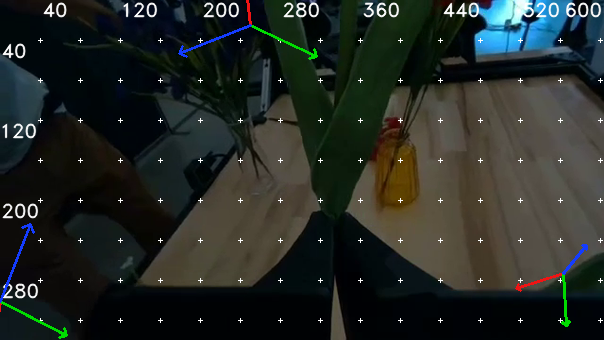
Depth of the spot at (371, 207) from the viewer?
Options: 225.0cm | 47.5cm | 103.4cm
47.5cm
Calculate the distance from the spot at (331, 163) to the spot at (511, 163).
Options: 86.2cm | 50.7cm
50.7cm
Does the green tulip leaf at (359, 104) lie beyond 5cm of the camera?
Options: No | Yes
Yes
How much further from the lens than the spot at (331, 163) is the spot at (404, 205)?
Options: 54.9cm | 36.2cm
36.2cm
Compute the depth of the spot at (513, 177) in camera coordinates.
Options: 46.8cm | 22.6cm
46.8cm
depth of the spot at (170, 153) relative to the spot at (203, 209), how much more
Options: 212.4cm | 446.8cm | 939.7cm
212.4cm
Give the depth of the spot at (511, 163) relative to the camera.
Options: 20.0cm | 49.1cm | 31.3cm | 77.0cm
49.1cm
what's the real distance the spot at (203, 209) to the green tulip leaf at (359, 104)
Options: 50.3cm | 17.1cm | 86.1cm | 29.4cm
50.3cm
